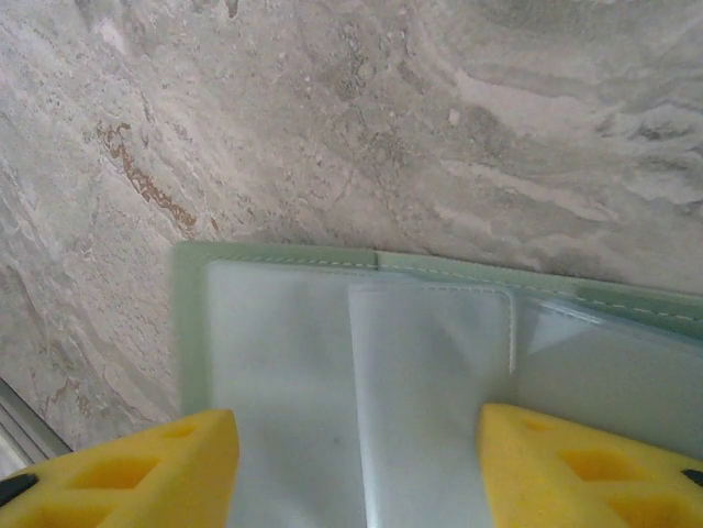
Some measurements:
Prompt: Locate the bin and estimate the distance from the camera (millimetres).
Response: I can't find the bin in this picture.

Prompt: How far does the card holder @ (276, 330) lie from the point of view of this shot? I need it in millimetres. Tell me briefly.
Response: Maybe 130 mm.

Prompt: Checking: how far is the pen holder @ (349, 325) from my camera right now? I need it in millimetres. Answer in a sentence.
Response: I can't spot any pen holder.

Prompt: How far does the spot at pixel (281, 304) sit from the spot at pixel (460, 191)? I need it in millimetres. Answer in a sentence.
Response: The distance is about 62 mm.

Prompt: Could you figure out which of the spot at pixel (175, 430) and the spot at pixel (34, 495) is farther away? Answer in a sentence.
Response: The spot at pixel (175, 430), it's more distant.

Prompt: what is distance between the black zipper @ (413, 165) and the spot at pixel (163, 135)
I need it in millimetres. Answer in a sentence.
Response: I can't answer that: there isn't a black zipper in the photo.

